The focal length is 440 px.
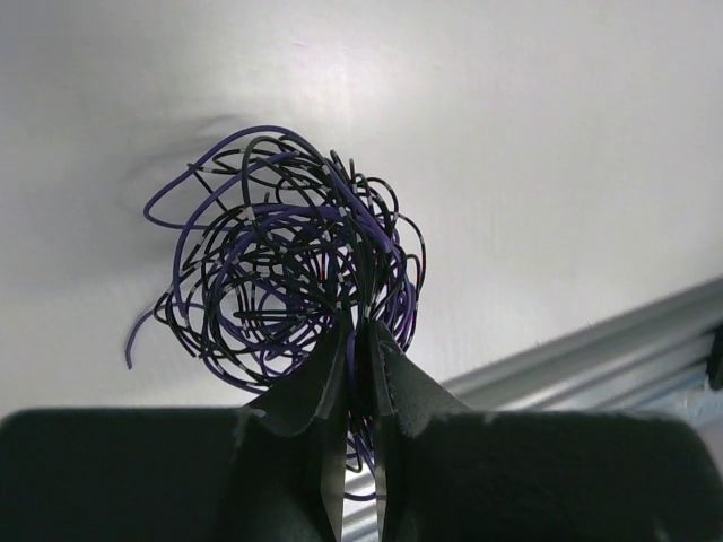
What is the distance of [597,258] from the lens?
0.905 ft

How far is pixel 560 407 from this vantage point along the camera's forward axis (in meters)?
0.329

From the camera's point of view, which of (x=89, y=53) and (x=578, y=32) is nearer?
(x=89, y=53)

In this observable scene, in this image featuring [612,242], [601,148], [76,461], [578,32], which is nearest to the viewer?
[76,461]

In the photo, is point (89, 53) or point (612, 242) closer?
point (89, 53)

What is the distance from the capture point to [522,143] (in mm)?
223

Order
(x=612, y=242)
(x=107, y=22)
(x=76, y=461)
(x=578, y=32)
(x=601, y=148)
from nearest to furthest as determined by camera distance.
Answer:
(x=76, y=461) < (x=107, y=22) < (x=578, y=32) < (x=601, y=148) < (x=612, y=242)

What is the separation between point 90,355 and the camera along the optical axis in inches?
7.49

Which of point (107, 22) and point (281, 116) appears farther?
point (281, 116)

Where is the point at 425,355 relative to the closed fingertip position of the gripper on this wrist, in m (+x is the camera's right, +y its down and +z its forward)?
(0.047, 0.025, 0.110)

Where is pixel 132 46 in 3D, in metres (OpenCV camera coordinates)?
(-0.075, -0.083, 0.152)

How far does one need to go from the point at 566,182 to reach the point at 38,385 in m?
0.280

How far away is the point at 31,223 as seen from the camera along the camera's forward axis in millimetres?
163

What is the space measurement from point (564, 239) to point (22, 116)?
26.7cm

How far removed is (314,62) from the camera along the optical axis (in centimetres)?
17.4

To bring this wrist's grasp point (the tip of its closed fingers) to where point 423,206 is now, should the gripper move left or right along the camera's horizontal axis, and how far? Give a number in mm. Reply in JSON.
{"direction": "right", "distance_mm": 39}

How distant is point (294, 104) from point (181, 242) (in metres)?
0.072

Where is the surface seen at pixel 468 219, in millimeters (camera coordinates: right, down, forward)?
(63, -34, 230)

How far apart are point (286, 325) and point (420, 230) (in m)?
0.091

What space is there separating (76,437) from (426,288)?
21.6 cm

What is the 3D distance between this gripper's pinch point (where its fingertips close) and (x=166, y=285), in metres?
0.088

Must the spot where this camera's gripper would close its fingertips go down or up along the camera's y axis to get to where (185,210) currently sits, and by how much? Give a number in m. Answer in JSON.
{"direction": "up", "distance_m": 0.047}

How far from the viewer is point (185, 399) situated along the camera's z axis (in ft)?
0.708

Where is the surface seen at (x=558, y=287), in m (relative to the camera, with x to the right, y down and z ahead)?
(0.134, 0.002, 0.274)

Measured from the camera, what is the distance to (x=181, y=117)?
16.6 cm

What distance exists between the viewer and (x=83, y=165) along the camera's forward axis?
0.161 m
